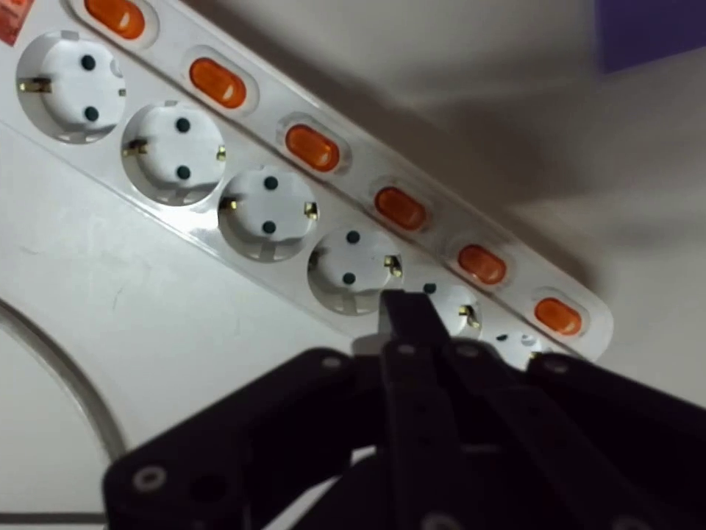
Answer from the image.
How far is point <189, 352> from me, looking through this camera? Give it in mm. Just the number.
267
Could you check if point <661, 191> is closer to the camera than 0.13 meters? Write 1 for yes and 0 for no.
0
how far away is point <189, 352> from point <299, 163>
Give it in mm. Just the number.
121
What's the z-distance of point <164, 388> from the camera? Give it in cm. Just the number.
27.2
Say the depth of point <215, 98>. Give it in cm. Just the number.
19.4
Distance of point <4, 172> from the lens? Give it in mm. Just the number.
230
